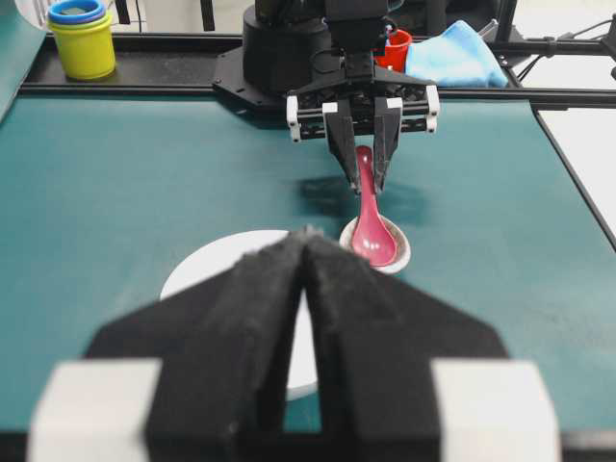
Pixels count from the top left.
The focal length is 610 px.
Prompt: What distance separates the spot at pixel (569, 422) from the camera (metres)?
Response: Looks like 0.429 m.

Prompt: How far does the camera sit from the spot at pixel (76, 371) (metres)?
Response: 0.067 m.

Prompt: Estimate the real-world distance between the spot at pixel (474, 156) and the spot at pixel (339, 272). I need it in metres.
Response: Straight line: 0.599 m.

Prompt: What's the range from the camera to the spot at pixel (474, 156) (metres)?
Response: That's 0.659 m.

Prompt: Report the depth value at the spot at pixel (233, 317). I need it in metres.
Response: Its depth is about 0.078 m.

